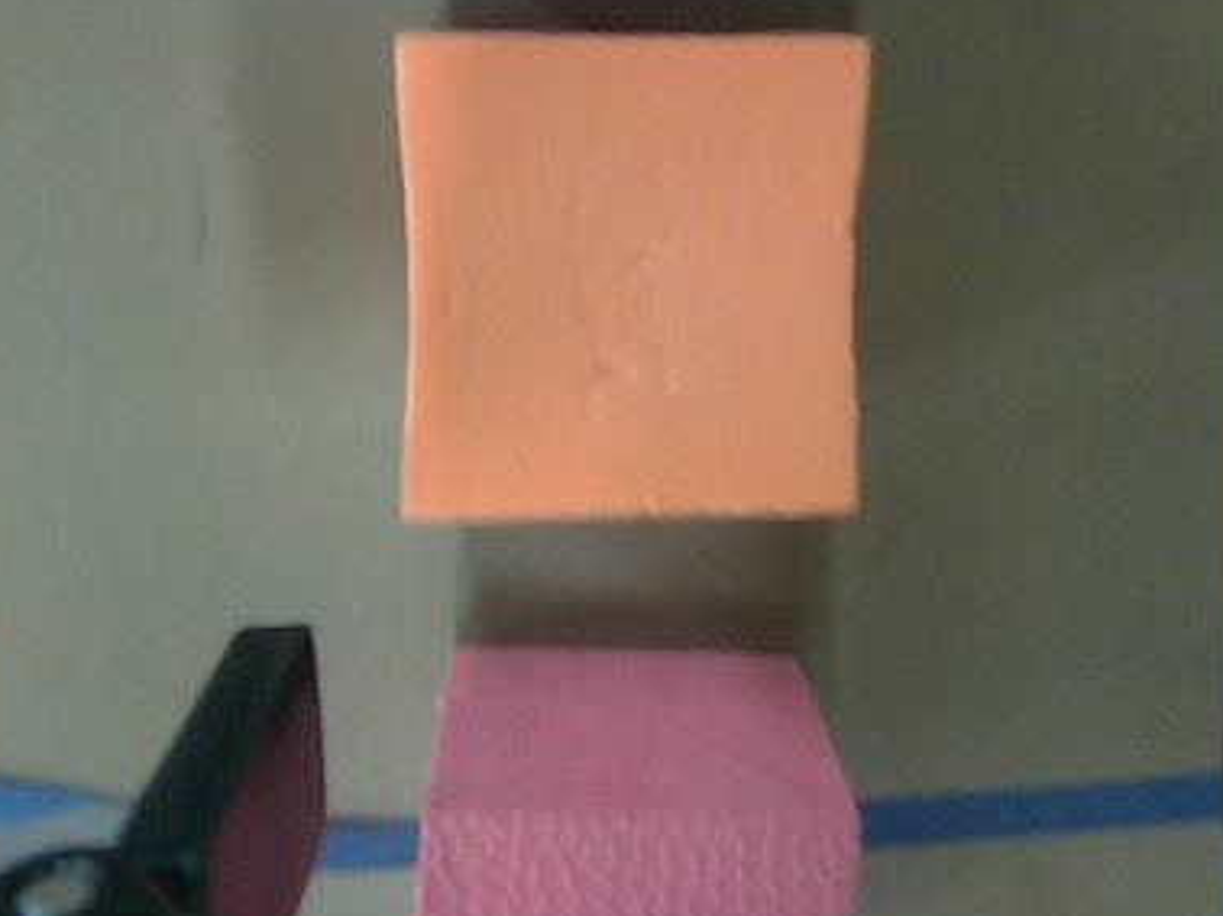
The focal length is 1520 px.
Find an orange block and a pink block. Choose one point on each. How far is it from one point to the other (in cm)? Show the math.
Orange block: pixel (626, 202), depth ≈ 19.0 cm
Pink block: pixel (642, 823), depth ≈ 20.4 cm
Difference across the image ≈ 8.3 cm
Depth difference = 20.4 − 19.0 = 1.4 cm
Total distance = √(difference across the image² + depth difference²) = √(8.3² + 1.4²) = 8.4 cm
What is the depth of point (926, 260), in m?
0.25
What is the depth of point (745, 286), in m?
0.19
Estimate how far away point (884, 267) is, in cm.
24.8
